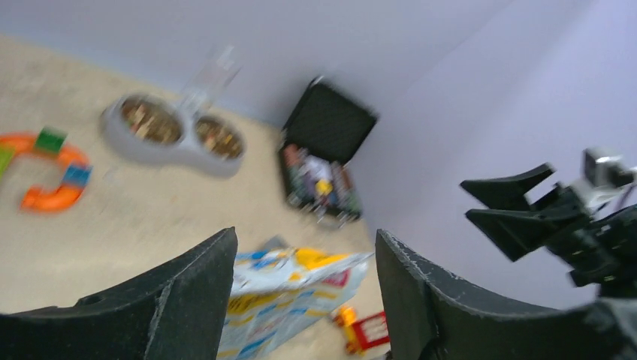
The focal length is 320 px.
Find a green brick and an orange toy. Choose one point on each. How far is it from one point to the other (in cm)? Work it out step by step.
Green brick: pixel (49, 142), depth ≈ 50.1 cm
Orange toy: pixel (40, 200), depth ≈ 47.1 cm
Offset in the image plane ≈ 9.1 cm
Depth offset = 50.1 - 47.1 = 3.0 cm
Distance = √(offset in the image plane² + depth offset²) = √(9.1² + 3.0²) = 9.6 cm
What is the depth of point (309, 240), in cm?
87.1
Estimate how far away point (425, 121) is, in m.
1.017
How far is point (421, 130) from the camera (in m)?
1.023
